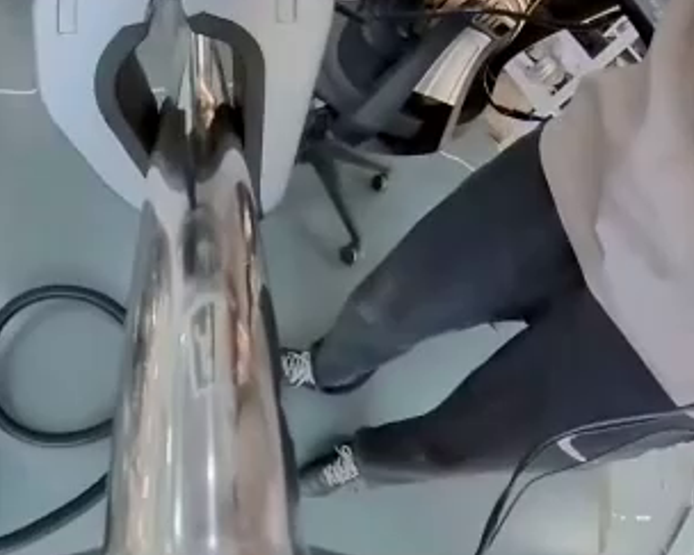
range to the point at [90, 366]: 634 millimeters.
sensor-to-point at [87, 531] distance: 468 millimeters.
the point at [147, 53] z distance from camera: 1213 millimeters.
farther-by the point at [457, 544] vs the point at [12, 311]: 401 millimeters.
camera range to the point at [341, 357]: 821 millimeters.
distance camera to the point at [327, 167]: 1105 millimeters.
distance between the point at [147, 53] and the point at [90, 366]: 1303 millimeters.
